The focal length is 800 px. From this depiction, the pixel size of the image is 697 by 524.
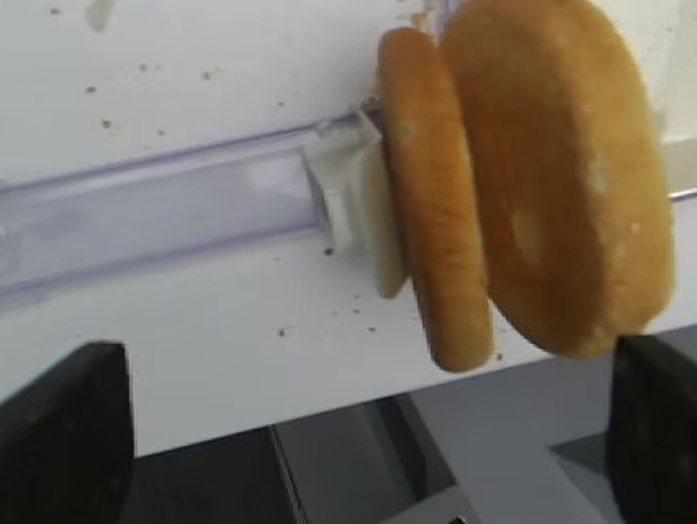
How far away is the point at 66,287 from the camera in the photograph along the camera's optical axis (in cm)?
24.9

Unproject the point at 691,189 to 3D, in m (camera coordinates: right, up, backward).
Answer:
(0.103, 0.022, -0.238)

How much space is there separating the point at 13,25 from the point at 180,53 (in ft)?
0.146

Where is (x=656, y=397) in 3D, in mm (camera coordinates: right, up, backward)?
(39, -17, -103)

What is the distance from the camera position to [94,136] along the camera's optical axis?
23.4cm

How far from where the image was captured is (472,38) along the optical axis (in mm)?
188

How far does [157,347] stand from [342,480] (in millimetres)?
464

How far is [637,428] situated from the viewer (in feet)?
0.362

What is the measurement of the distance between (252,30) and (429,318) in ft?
0.349

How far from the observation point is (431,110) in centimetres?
16.2

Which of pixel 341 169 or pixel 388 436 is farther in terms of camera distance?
pixel 388 436

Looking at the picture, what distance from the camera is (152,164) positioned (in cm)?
23.9

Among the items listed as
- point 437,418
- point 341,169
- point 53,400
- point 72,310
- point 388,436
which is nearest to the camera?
point 53,400

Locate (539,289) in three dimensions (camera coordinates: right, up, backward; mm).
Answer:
(47, -7, -196)

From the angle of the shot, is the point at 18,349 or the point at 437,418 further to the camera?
the point at 437,418

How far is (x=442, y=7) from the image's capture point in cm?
23.4

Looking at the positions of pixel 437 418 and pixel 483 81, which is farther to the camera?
pixel 437 418

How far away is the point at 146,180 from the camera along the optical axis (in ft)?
0.788

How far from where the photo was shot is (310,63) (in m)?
0.235

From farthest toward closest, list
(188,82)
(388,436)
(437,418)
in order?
(388,436) → (437,418) → (188,82)

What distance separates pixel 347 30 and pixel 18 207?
0.109 meters

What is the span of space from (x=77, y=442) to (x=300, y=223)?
0.154 meters

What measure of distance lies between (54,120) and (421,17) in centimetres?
11.1
